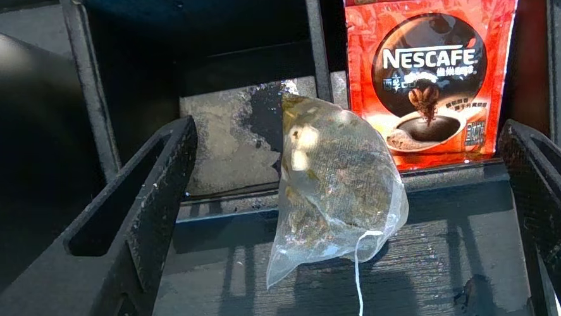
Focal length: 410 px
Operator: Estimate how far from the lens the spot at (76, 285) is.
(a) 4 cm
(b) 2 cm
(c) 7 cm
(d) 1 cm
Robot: (c) 7 cm
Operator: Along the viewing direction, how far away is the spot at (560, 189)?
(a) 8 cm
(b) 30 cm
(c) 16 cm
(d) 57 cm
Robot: (a) 8 cm
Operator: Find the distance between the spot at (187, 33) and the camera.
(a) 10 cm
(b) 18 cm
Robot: (b) 18 cm
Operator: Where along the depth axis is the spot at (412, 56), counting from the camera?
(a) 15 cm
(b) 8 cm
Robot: (a) 15 cm
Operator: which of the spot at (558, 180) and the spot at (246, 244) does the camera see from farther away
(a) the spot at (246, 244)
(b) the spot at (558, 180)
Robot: (a) the spot at (246, 244)
